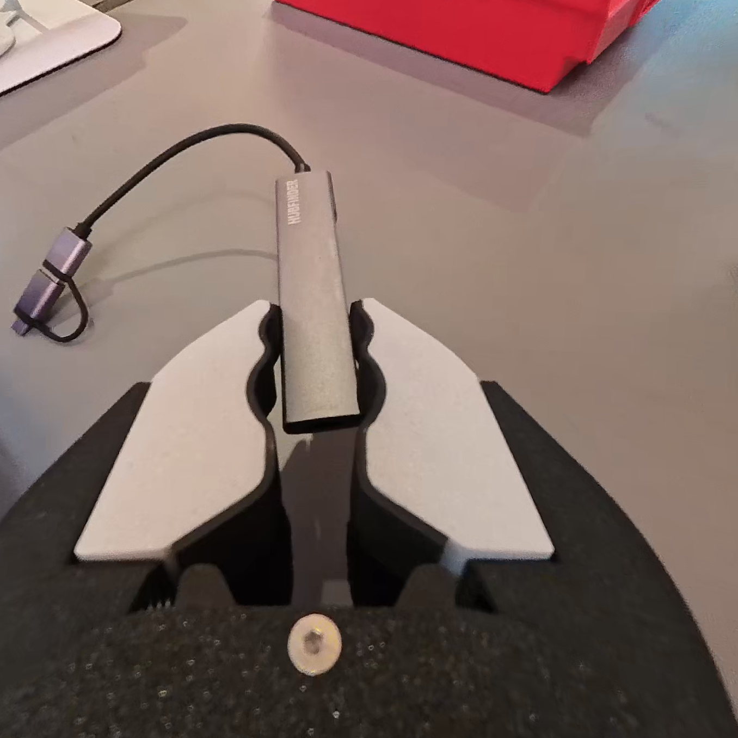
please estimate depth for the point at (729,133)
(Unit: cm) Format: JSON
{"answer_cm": 28.2}

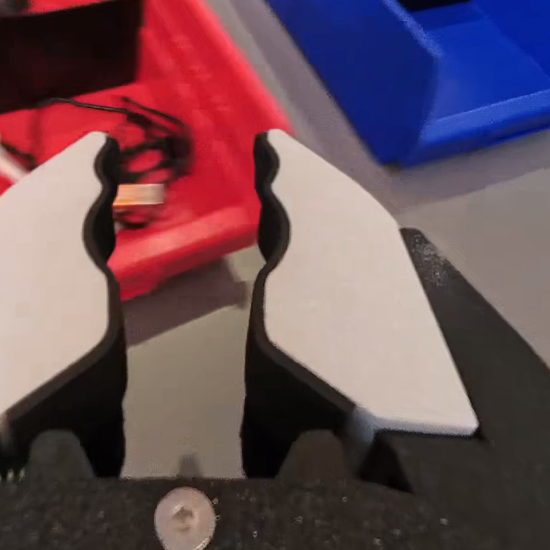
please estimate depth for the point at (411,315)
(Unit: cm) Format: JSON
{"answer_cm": 8.2}

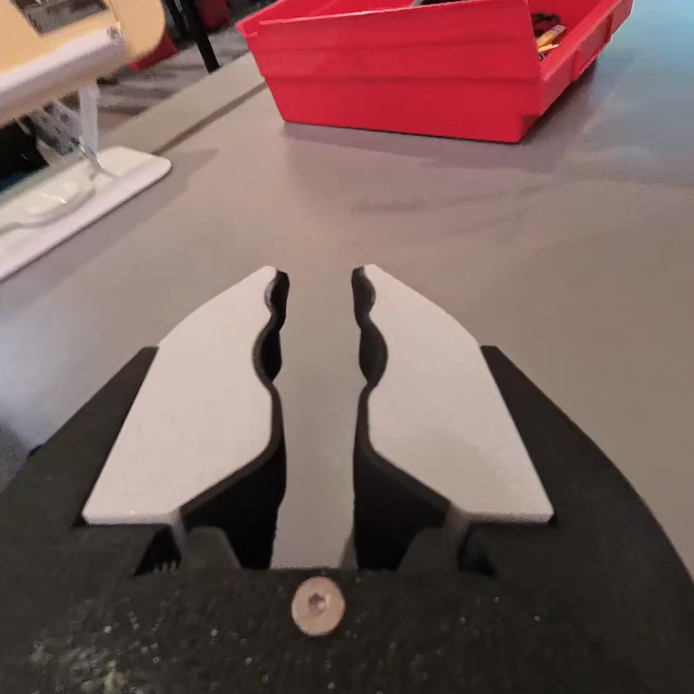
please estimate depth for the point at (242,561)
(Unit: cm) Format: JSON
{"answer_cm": 18.0}

